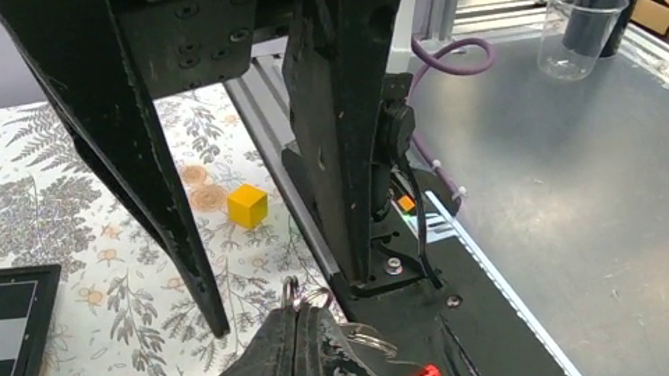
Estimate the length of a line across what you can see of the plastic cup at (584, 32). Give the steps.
Physical size ≈ 7.2 cm
Edges: (544, 26), (609, 36)
Apparent size = √((609 − 544)² + (36 − 26)²) = 66 px
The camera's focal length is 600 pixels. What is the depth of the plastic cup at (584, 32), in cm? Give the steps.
Depth = focal length × physical size / apparent size = 600 × 7.2 / 66 = 65.5 cm
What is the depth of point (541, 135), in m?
0.631
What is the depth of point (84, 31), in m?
0.115
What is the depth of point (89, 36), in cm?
11.6
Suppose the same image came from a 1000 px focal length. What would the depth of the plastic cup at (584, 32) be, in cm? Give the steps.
Depth = focal length × physical size / apparent size = 1000 × 7.2 / 66 = 109.1 cm
